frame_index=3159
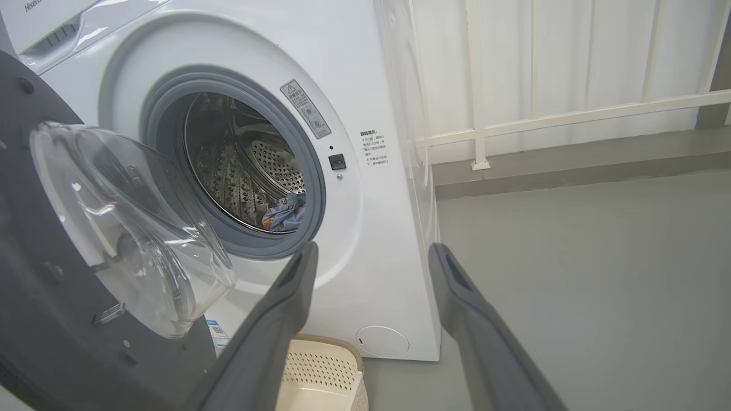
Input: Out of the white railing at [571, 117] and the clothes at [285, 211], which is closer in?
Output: the clothes
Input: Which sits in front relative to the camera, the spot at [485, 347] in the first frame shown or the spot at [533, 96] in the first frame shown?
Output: the spot at [485, 347] in the first frame shown
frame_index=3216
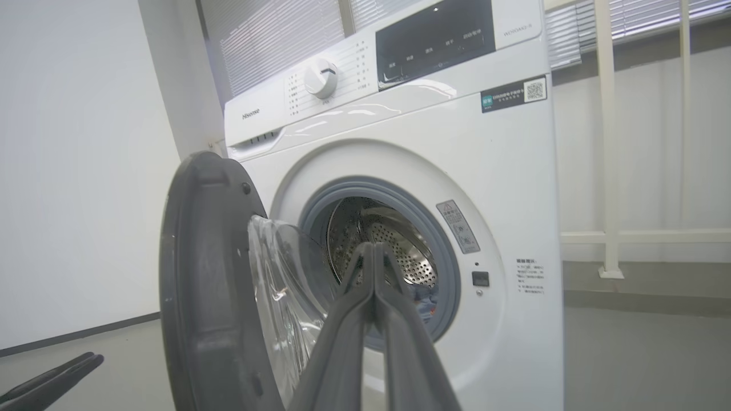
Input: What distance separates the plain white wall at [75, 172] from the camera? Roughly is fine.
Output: 59 inches
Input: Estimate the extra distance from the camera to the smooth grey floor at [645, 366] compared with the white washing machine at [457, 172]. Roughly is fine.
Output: 15 inches
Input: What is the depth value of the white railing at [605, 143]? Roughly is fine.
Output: 38 inches
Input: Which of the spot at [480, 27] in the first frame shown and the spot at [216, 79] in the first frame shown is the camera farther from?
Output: the spot at [480, 27] in the first frame shown
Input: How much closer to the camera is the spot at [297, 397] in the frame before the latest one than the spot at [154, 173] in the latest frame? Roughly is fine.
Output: 37 inches
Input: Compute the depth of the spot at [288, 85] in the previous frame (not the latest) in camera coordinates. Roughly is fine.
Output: 14 inches
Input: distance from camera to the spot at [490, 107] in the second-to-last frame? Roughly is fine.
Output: 45 inches
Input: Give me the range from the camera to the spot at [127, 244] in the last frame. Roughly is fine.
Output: 64 inches
